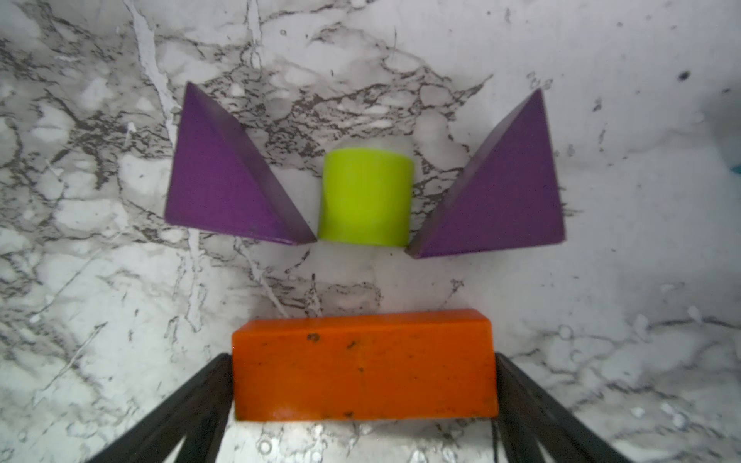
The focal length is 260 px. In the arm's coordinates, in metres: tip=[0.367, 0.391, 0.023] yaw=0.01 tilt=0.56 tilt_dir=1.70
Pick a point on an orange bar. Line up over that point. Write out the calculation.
Orange bar: at (362, 373)
Going straight down, the gripper lands at: (364, 375)
Error right in the picture ~ 0.000 m
Error up in the picture ~ 0.005 m
Picture right, in the arm's axes = (cos(yaw), sin(yaw)) = (cos(0.01), sin(0.01)) = (1.000, 0.010)
Picture up, in the arm's axes = (-sin(yaw), cos(yaw)) = (-0.010, 1.000)
Move = error right * picture right + error up * picture up = 0.000 * (1.000, 0.010) + 0.005 * (-0.010, 1.000) = (0.000, 0.005) m
Target = tip + move = (0.367, 0.391) + (0.000, 0.005) = (0.367, 0.396) m
Length of the move = sqrt(0.000**2 + 0.005**2) = 0.005 m
Lined up to begin with (within 0.02 m)? 0.005 < 0.02, so yes
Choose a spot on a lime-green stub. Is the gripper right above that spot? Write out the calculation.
Lime-green stub: at (367, 196)
Going straight down, the gripper lands at: (364, 375)
Error right in the picture ~ 0.002 m
Error up in the picture ~ 0.059 m
Picture right, in the arm's axes = (cos(yaw), sin(yaw)) = (cos(0.01), sin(0.01)) = (1.000, 0.010)
Picture up, in the arm's axes = (-sin(yaw), cos(yaw)) = (-0.010, 1.000)
Move = error right * picture right + error up * picture up = 0.002 * (1.000, 0.010) + 0.059 * (-0.010, 1.000) = (0.001, 0.059) m
Target = tip + move = (0.367, 0.391) + (0.001, 0.059) = (0.368, 0.450) m
Length of the move = sqrt(0.001**2 + 0.059**2) = 0.059 m
Lined up (within 0.02 m)? 0.059 >= 0.02, so no
